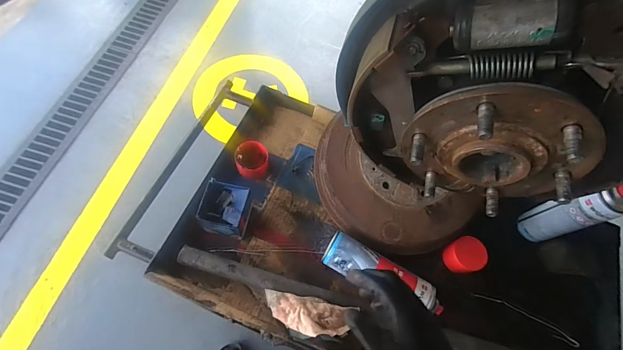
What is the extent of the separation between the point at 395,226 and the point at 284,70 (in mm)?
1707

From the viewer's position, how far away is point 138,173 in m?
1.598

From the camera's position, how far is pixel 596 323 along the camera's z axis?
25.49 inches

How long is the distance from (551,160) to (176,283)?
1.809ft

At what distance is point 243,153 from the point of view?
27.08 inches

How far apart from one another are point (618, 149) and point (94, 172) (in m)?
1.895

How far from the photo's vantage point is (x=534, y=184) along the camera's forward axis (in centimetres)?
35.0

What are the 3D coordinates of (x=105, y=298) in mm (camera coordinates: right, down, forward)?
(-838, 501, 1368)

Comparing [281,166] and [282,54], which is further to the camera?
[282,54]

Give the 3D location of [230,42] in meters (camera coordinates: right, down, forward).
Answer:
(-0.524, -0.858, 2.171)

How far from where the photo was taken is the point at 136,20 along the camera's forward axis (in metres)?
2.271

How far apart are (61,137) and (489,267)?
2015 millimetres

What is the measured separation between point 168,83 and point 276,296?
177.7 cm

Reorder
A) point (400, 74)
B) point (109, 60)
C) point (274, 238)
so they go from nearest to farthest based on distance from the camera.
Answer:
point (400, 74), point (274, 238), point (109, 60)

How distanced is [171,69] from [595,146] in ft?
7.111

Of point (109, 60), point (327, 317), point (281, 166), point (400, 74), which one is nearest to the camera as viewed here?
point (400, 74)

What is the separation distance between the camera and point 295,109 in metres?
0.781

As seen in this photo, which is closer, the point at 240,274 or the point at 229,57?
the point at 240,274

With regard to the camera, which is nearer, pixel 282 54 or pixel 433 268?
pixel 433 268

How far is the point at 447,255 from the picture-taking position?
653mm

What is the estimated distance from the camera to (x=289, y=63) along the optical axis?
218.3cm

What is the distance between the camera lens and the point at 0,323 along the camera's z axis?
51.48 inches

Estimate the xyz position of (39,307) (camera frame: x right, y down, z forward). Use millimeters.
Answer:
(-1040, 506, 1287)
